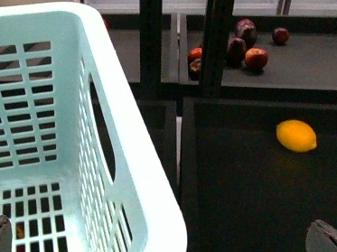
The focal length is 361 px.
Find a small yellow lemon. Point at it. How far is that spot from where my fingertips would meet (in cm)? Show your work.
Where the fingertips would meet: pixel (157, 231), depth ~ 10.0 cm
Small yellow lemon: pixel (296, 136), depth ~ 79.4 cm
Ahead = object depth - fingertip depth = 79.4 - 10.0 = 69.4 cm
Right of the fingertips ~ 36.3 cm
Down from the fingertips ~ -5.5 cm
Distance = sqrt(ahead**2 + right**2 + down**2) = sqrt(69.4**2 + 36.3**2 + (-5.5)**2) = 78.5 cm
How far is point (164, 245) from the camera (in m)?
0.160
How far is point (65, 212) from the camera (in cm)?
39.0
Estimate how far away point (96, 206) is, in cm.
29.1
